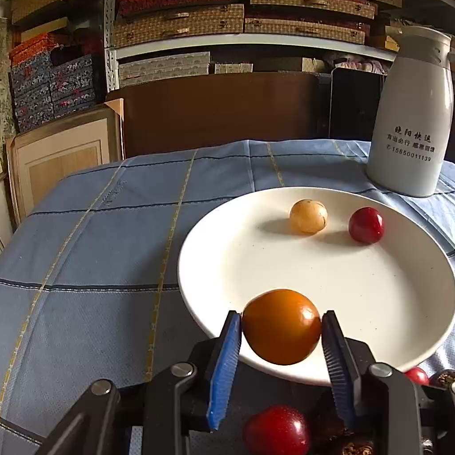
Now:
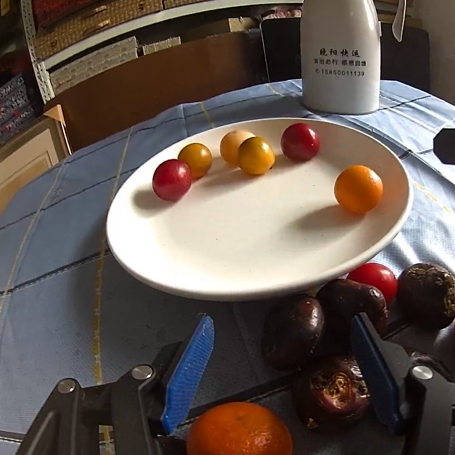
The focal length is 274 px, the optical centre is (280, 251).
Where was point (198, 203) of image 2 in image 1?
[265, 264]
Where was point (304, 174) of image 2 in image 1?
[365, 259]
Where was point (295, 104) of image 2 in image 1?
[359, 171]
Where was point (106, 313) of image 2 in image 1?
[161, 352]
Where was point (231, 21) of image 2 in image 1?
[304, 61]
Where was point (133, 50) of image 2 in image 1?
[205, 65]
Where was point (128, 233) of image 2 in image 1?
[199, 278]
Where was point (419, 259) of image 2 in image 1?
[448, 363]
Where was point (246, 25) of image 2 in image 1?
[317, 67]
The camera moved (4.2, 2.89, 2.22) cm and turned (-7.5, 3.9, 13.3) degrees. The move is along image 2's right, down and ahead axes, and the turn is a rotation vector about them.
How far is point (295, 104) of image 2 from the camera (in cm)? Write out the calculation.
In image 1: (359, 171)
Lens distortion: too large to triangulate
Depth by eye ≈ 44.2 cm
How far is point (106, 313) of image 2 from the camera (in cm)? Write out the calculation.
In image 1: (161, 352)
Lens distortion: too large to triangulate
Depth by eye ≈ 17.3 cm
